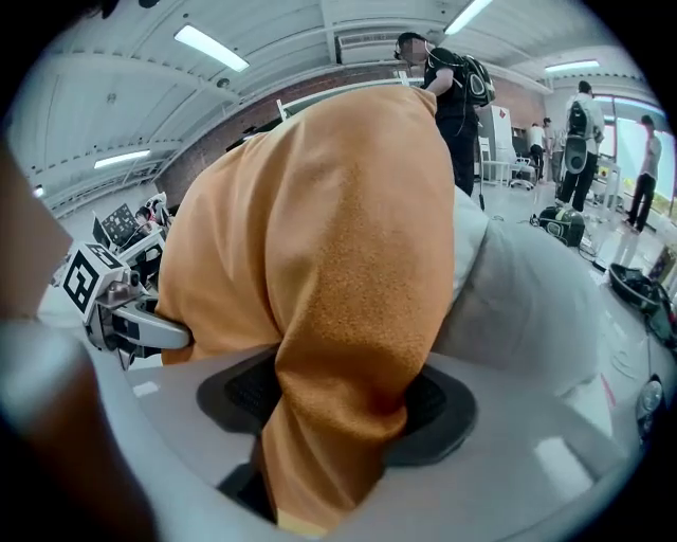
<question>I'd like the distance from the camera to the point at (216, 158).
a) 6.0 m
b) 2.7 m
c) 4.0 m
d) 9.0 m</question>
<answer>b</answer>
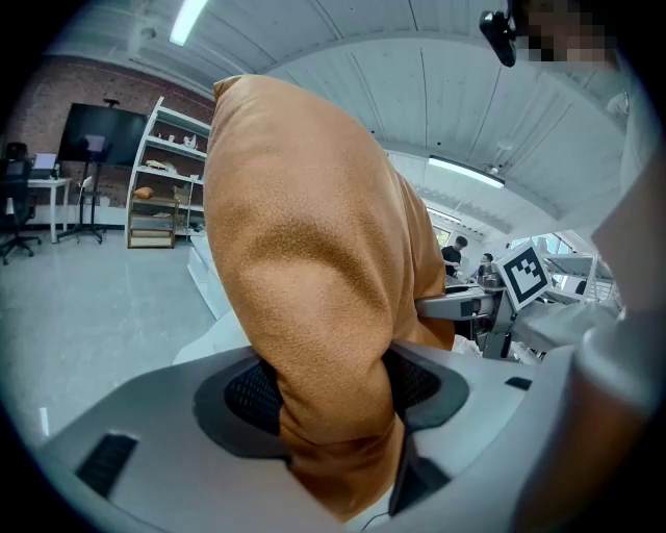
<question>I'd like the distance from the camera to the point at (203, 151).
a) 1.1 m
b) 1.9 m
c) 0.7 m</question>
<answer>b</answer>
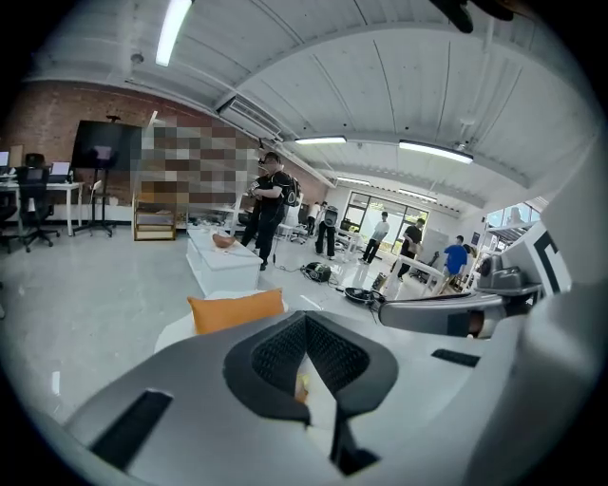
<question>I'd like the distance from the camera to the pillow located at (237, 309).
a) 0.2 m
b) 0.5 m
c) 0.1 m</question>
<answer>b</answer>
